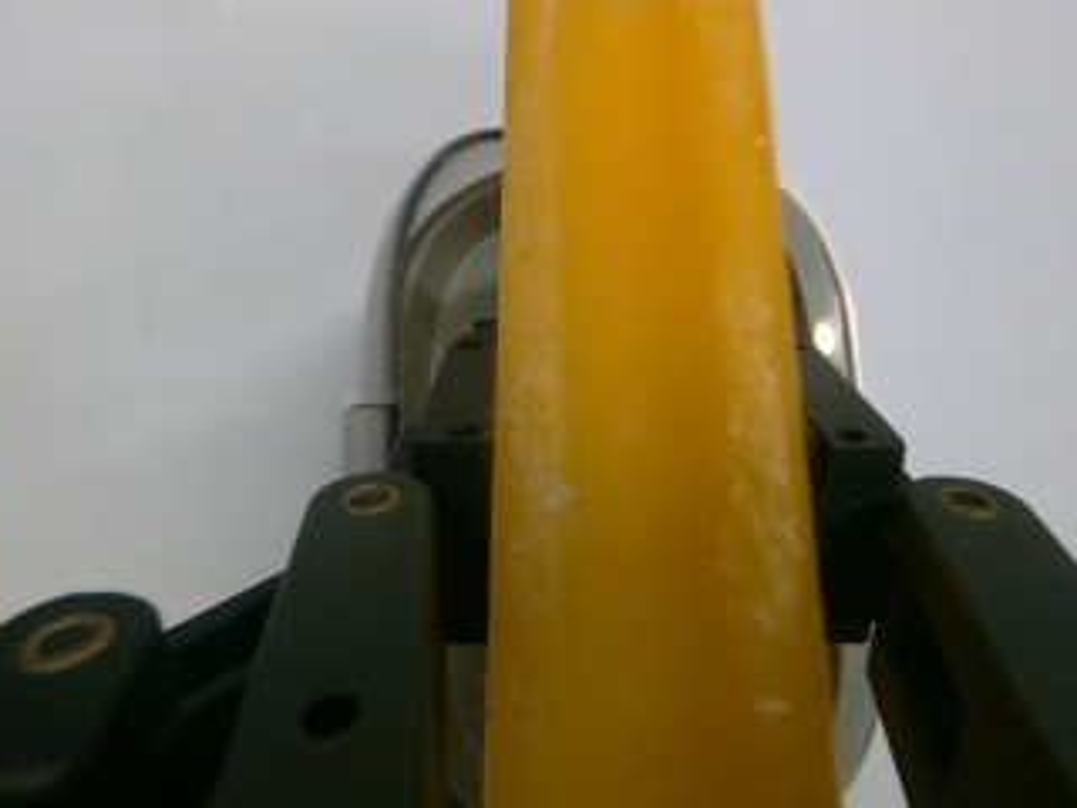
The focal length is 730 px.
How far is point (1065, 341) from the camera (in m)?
0.205
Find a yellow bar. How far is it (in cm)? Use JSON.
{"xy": [661, 691], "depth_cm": 6.8}
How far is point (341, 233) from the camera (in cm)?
17.6
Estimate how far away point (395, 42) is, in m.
0.188
